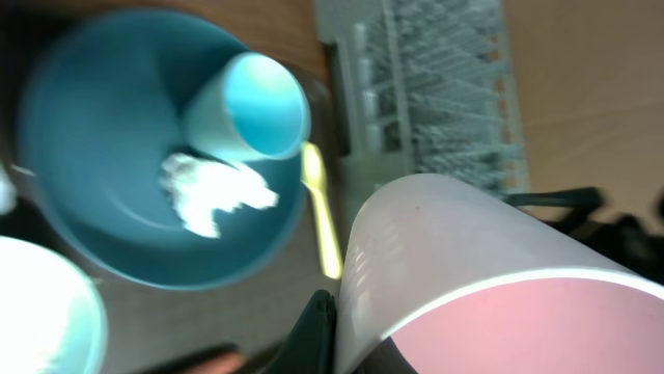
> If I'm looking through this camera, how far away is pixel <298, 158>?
32.1 centimetres.
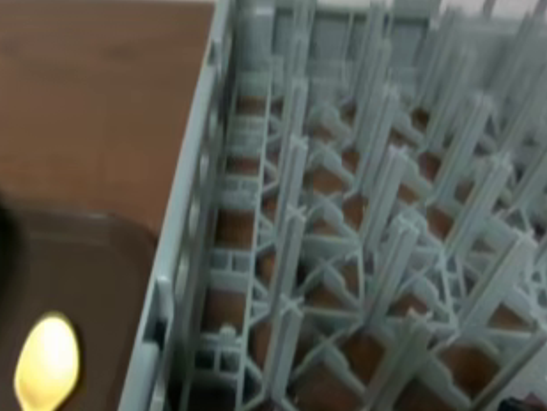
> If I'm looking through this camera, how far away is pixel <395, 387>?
27.4 centimetres.
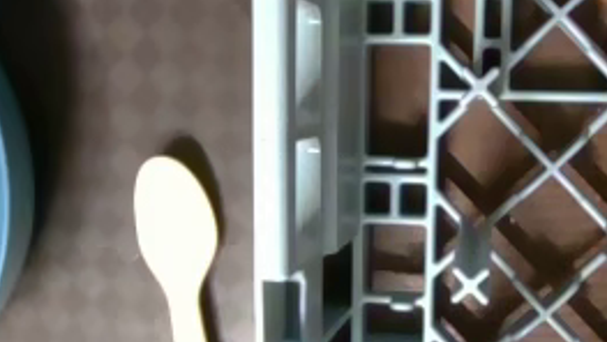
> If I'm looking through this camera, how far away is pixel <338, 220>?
25.3 centimetres.
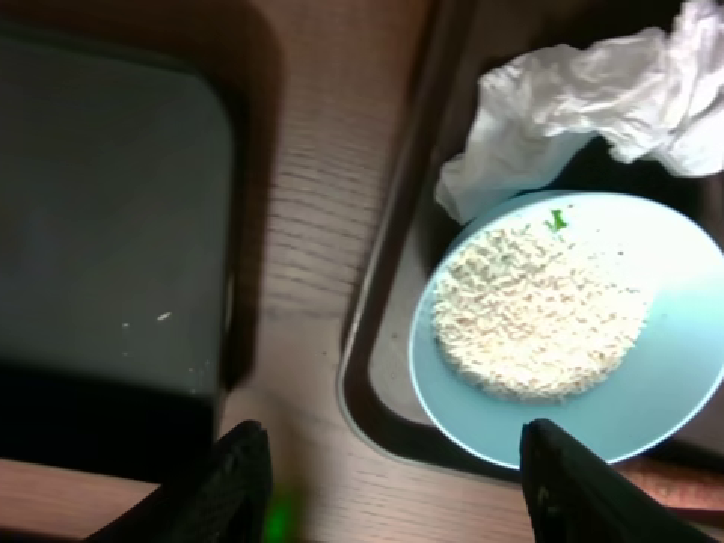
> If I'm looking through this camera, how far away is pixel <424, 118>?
19.1 centimetres.
